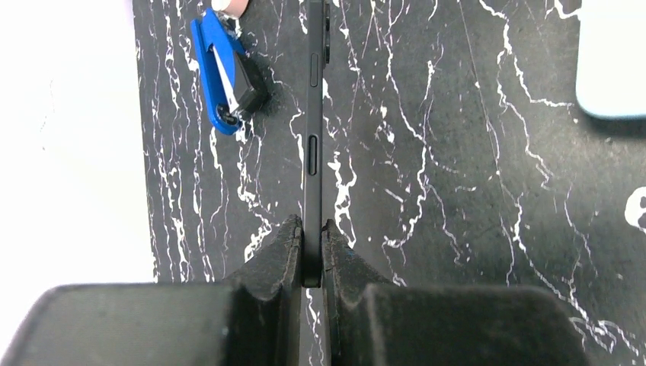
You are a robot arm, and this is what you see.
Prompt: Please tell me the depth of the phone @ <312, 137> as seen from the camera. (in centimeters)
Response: Roughly 13.3 centimetres

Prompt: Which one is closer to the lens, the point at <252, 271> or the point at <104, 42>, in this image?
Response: The point at <252, 271>

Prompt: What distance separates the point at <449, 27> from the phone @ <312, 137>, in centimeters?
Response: Roughly 15.9 centimetres

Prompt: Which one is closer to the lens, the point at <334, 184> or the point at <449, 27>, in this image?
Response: The point at <449, 27>

